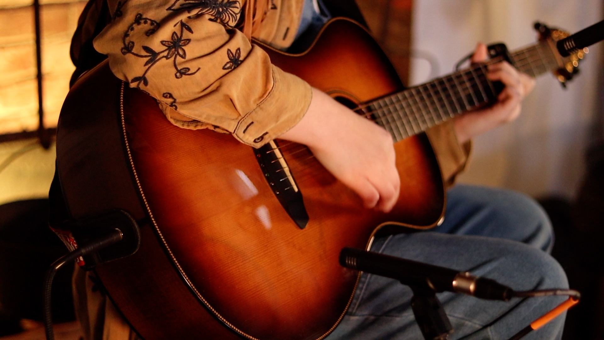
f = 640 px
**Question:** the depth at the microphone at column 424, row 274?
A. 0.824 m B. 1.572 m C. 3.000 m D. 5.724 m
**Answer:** A.

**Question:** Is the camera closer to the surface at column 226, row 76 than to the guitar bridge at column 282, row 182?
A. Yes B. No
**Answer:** A.

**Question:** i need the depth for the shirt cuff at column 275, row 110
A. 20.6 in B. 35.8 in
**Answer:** B.

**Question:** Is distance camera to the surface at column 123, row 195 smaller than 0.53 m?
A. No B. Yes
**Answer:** A.

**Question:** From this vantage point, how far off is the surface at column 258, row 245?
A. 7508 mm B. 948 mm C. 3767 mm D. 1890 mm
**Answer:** B.

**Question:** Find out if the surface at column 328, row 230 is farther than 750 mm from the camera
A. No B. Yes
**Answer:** B.

